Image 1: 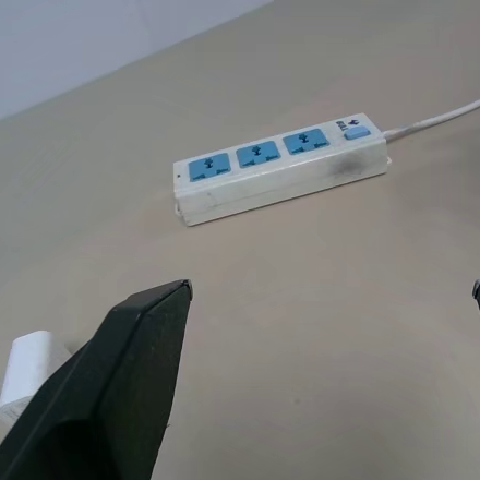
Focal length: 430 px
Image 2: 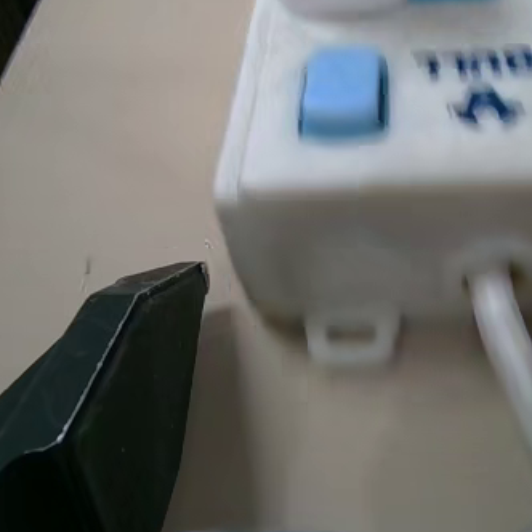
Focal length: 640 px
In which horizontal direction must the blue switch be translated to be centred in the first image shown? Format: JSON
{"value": "left"}
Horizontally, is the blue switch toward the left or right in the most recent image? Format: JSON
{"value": "right"}
